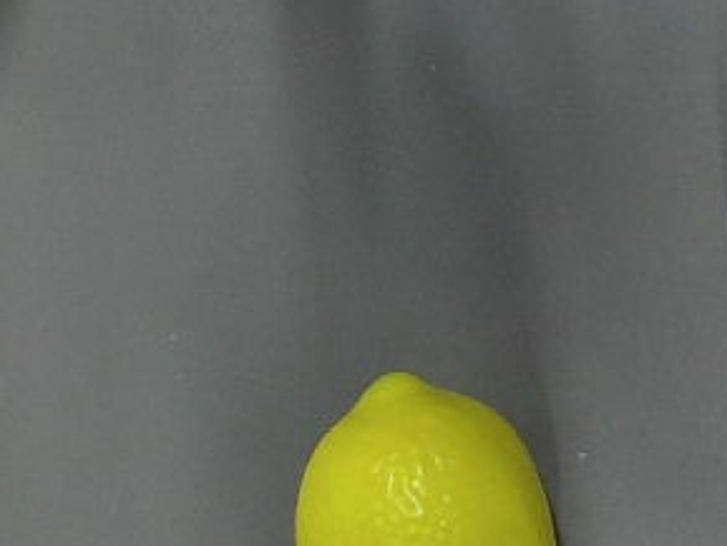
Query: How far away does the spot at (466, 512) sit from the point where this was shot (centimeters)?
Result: 27.8 centimeters.
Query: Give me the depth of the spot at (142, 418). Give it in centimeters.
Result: 36.4 centimeters.
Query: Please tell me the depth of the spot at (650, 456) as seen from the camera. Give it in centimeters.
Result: The camera is 32.4 centimeters from the spot at (650, 456).
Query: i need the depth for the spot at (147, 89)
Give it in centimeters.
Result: The spot at (147, 89) sits about 36.6 centimeters away.
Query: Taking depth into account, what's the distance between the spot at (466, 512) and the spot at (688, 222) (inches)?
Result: They're about 4.3 inches apart.
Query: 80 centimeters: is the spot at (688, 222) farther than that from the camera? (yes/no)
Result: no
